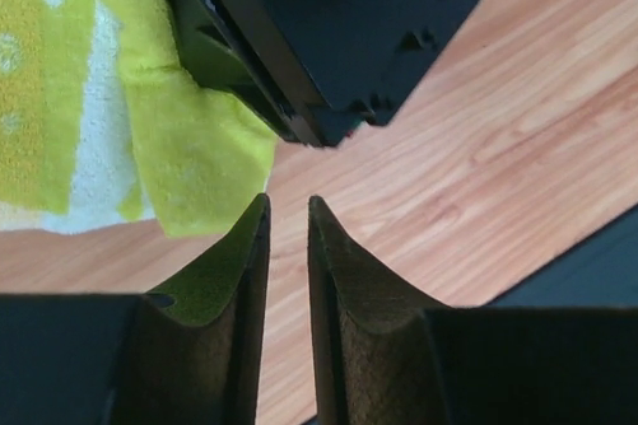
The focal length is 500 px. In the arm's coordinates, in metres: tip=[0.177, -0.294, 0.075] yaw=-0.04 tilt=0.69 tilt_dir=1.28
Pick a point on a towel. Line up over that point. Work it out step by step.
Towel: pixel (38, 104)
Spot straight below the gripper: (269, 181)
Gap right in the picture ~ -0.080 m
Gap up in the picture ~ 0.029 m
Picture right, in the arm's axes = (cos(yaw), sin(yaw)) = (cos(-0.04), sin(-0.04)) = (0.999, -0.040)
Picture up, in the arm's axes = (-sin(yaw), cos(yaw)) = (0.040, 0.999)
Move = gap right * picture right + gap up * picture up = -0.080 * (0.999, -0.040) + 0.029 * (0.040, 0.999) = (-0.079, 0.032) m
Target = tip + move = (0.177, -0.294) + (-0.079, 0.032) = (0.098, -0.262) m
Length of the move = sqrt((-0.079)**2 + 0.032**2) = 0.085 m
Lined up before the move (within 0.02 m)? 0.085 >= 0.02, so no
